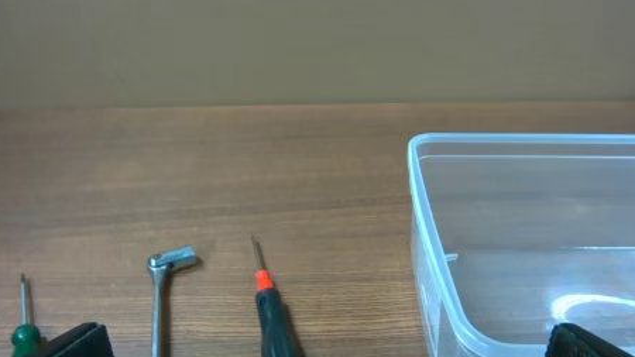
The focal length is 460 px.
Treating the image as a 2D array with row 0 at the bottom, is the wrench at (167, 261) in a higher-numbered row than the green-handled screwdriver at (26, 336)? Yes.
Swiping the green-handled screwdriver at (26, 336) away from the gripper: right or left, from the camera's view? Left.
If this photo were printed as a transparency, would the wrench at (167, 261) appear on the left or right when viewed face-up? Left.
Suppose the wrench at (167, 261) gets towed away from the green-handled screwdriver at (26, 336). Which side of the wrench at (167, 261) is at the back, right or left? Left.
